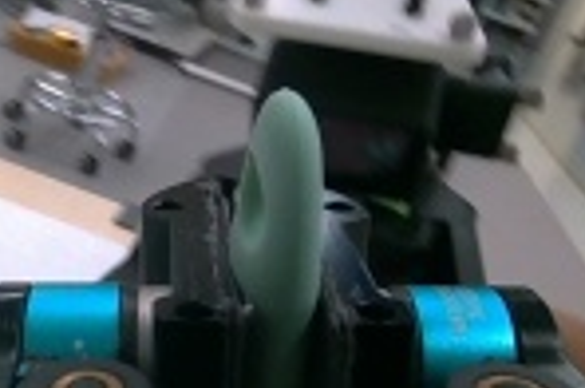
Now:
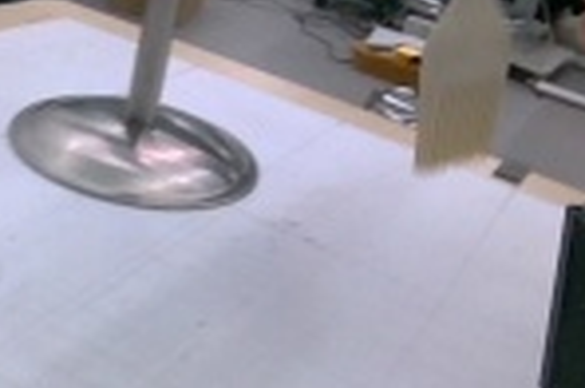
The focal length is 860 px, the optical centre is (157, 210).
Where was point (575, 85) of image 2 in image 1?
[218, 65]
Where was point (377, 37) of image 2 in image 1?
[33, 18]
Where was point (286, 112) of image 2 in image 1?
out of view
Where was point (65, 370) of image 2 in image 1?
out of view
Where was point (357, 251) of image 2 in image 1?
out of view
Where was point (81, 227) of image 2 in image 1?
out of view
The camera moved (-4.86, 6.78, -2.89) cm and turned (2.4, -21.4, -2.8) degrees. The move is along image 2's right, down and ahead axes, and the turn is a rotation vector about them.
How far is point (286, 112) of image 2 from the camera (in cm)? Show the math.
Match in image 1: out of view, so can't triangulate
Depth ≈ 62.4 cm
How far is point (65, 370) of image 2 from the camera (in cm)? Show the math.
Match in image 1: out of view, so can't triangulate
Depth ≈ 31.9 cm
